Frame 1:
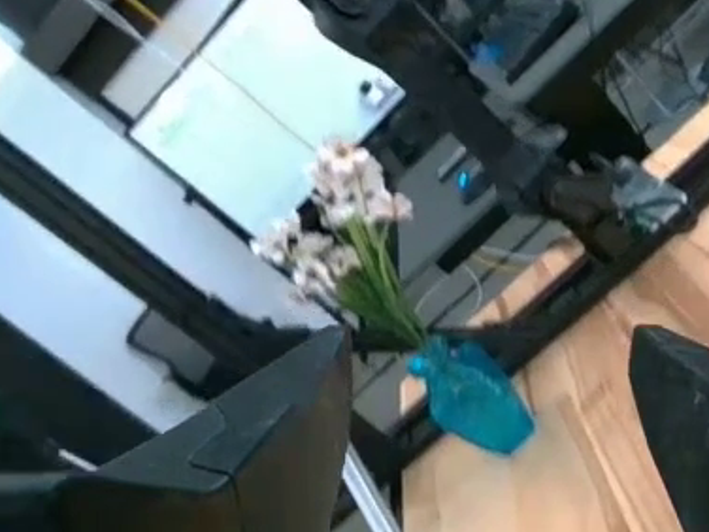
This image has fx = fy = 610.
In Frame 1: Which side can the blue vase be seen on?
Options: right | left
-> right
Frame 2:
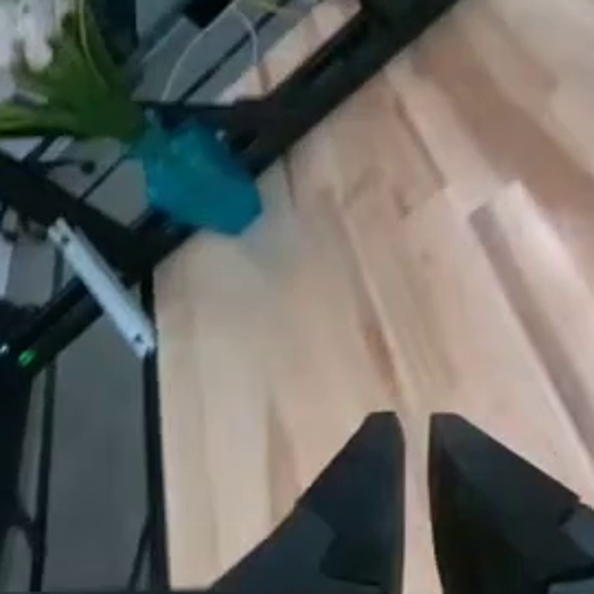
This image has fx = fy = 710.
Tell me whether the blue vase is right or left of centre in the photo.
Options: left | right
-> left
